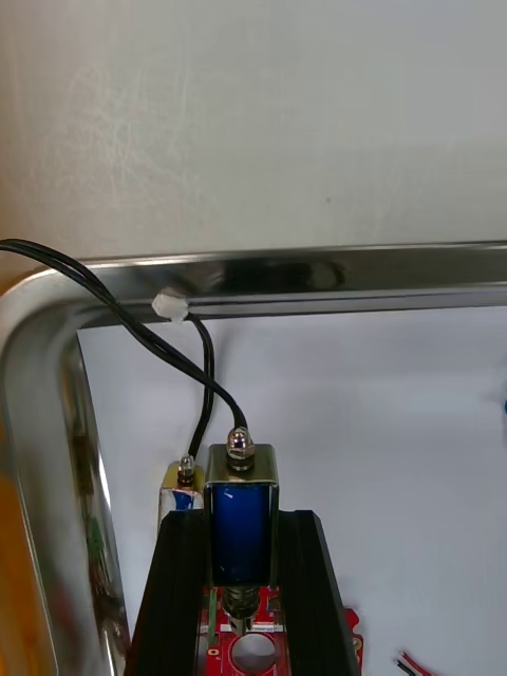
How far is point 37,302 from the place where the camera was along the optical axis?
0.112 metres

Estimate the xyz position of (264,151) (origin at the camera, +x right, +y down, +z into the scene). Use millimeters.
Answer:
(7, -56, 131)

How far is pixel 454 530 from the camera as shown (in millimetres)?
165

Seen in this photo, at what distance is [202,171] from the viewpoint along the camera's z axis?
0.133m

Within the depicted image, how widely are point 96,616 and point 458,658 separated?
158 millimetres

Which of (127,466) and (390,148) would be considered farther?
(127,466)

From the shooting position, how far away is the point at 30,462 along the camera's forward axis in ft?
0.423

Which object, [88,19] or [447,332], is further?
[447,332]

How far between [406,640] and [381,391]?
0.119m

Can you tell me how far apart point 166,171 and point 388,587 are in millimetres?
184

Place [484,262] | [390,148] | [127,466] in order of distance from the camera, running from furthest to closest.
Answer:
[127,466] > [390,148] > [484,262]

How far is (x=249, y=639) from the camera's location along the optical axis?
171 millimetres

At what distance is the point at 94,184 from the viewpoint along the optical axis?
0.133 m

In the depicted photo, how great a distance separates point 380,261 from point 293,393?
6.1 centimetres

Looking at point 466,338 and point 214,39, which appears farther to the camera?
point 466,338

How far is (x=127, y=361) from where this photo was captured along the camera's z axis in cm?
14.5

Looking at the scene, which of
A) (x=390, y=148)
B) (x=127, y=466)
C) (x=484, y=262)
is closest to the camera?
(x=484, y=262)

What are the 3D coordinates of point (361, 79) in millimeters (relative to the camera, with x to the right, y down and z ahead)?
(37, -77, 127)

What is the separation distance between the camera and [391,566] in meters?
0.169

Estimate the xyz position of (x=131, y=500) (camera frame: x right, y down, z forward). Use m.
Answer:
(-0.043, 0.067, 0.159)

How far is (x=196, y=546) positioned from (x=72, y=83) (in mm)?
134

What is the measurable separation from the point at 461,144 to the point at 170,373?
0.122 meters

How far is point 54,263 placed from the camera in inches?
4.32
